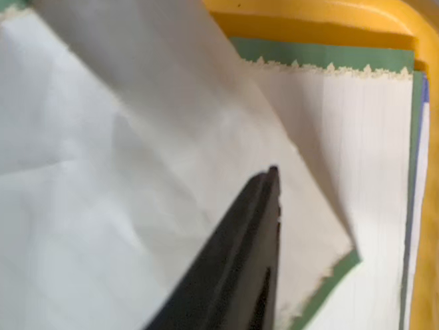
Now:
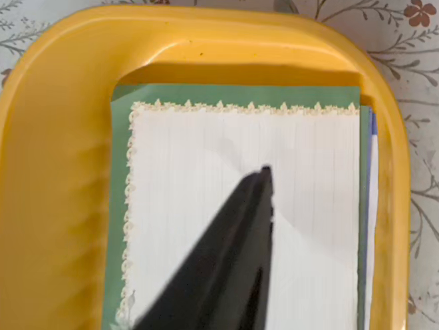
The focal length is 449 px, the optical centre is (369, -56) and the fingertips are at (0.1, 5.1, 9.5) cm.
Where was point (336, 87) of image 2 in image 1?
[388, 50]
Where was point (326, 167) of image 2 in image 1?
[374, 132]
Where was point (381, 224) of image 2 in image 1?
[429, 195]
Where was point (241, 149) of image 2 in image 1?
[282, 109]
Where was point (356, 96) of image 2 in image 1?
[410, 60]
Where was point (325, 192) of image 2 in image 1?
[372, 159]
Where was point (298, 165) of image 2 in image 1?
[344, 129]
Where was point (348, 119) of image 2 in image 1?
[399, 84]
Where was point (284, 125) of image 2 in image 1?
[330, 86]
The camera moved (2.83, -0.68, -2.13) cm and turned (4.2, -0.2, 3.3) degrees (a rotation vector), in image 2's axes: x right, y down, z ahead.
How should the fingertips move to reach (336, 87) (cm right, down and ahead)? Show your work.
Match in image 1: (388, 50)
Lens distortion: small
With the camera's turn undone = (388, 50) rotated by (-4.2, 0.2, -3.3) degrees = (397, 84)
Shift in x = 397 - 336 = 61 px
Pixels from centre = 397 - 369 = 28 px
Depth = (focal length * move right - pixels from centre * move ahead) / shift = (449 * 2.83 - 28 * (-2.13)) / 61 = (1270.67 - (-59.64)) / 61 = 1330.31 / 61 = 21.8 cm
Right of the camera ≈ -1.6 cm
Down from the camera ≈ 6.5 cm
From the fingertips = (right, down, depth) - fingertips = (-1.6, 6.5, 21.8) - (0.1, 5.1, 9.5) = (-1.7, 1.4, 12.3) cm
Between the fingers? no
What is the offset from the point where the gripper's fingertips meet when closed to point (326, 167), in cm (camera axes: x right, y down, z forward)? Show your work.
Match in image 1: (374, 132)
Lens distortion: small
With the camera's turn undone = (374, 132) rotated by (-4.2, 0.2, -3.3) degrees = (388, 171)
Shift in x = 388 - 326 = 62 px
Pixels from centre = 388 - 369 = 19 px
Depth = (focal length * move right - pixels from centre * move ahead) / shift = (449 * 2.83 - 19 * (-2.13)) / 62 = (1270.67 - (-40.47)) / 62 = 1311.14 / 62 = 21.1 cm
Right of the camera ≈ -2.0 cm
Down from the camera ≈ 9.7 cm
From the fingertips = (right, down, depth) - fingertips = (-2.0, 9.7, 21.1) - (0.1, 5.1, 9.5) = (-2.1, 4.6, 11.6) cm
Between the fingers? no
